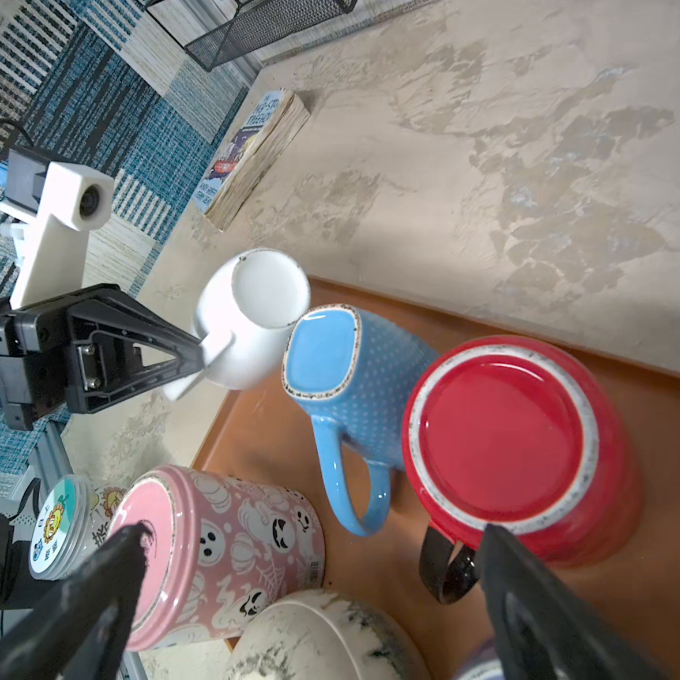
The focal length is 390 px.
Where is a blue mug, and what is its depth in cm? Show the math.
Position in the image: (354, 364)
Edge pixels: (323, 481), (373, 313)
Apparent size = sqrt((373 - 323)^2 + (481 - 313)^2) = 175 px
Physical size: about 8.7 cm
Distance = focal length * physical size / apparent size = 390 * 8.7 / 175 = 19.4 cm
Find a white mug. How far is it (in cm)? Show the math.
Position in the image: (255, 299)
Edge pixels: (213, 381), (280, 252)
Apparent size = sqrt((280 - 213)^2 + (381 - 252)^2) = 145 px
Physical size: about 9.1 cm
Distance = focal length * physical size / apparent size = 390 * 9.1 / 145 = 24.5 cm
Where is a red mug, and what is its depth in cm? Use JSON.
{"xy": [516, 447], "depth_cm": 14.9}
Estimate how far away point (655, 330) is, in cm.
20.6
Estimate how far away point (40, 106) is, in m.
0.590
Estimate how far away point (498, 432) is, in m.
0.155
